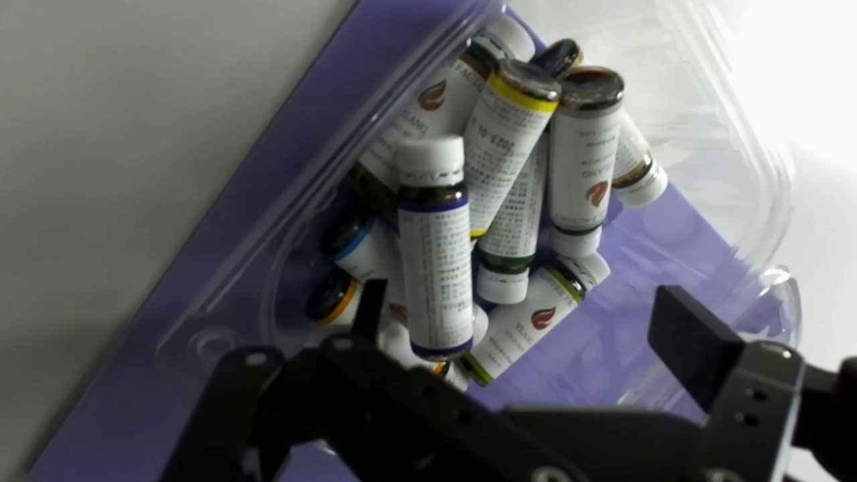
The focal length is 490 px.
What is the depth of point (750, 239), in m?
0.263
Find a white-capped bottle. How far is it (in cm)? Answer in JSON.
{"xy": [432, 191], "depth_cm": 15.1}
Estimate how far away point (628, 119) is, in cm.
19.0
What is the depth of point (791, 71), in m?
0.232
